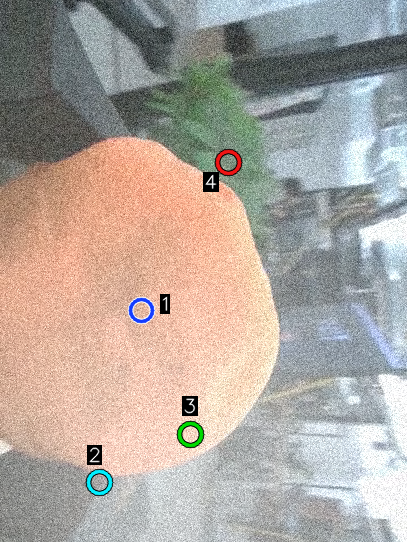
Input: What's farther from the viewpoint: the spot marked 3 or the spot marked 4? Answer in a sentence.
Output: When the spot marked 3 and the spot marked 4 are compared by camera distance, the farther is the spot marked 4.
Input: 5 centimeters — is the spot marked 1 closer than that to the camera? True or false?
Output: false
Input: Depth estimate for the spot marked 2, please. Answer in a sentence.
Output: The spot marked 2 has a depth from the camera of 7.4 centimeters.
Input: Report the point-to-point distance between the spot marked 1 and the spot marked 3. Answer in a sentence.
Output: The straight-line distance between the spot marked 1 and the spot marked 3 is 2.7 centimeters.
